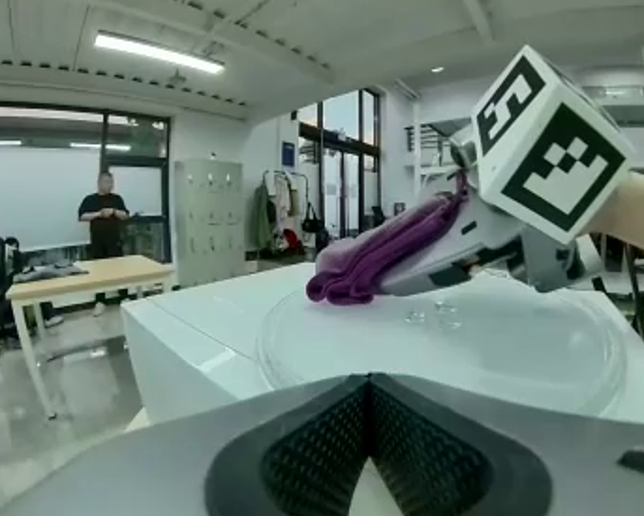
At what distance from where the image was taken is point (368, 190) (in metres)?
5.470

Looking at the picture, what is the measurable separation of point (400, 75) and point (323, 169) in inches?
105.60

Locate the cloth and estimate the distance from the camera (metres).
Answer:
[374,258], 0.220 metres

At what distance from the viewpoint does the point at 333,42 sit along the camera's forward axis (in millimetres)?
2549

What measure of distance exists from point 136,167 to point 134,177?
137 millimetres

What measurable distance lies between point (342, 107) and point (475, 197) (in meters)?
5.679

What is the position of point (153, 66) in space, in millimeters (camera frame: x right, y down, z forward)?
(-2151, -2279, 2851)

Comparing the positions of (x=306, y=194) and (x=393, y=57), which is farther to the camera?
(x=306, y=194)

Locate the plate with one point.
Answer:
[457,340]

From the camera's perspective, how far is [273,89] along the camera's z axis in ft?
12.425

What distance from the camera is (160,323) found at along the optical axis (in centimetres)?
23.3

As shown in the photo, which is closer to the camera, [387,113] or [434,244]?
[434,244]

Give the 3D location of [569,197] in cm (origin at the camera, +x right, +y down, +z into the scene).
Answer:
(12.6, -3.0, 11.0)

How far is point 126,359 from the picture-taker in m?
2.218

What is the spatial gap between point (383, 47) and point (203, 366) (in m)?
3.482

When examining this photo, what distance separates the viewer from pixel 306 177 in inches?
213.86

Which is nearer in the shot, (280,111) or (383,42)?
(383,42)

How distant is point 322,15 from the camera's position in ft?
6.889

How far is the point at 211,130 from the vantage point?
4208 mm
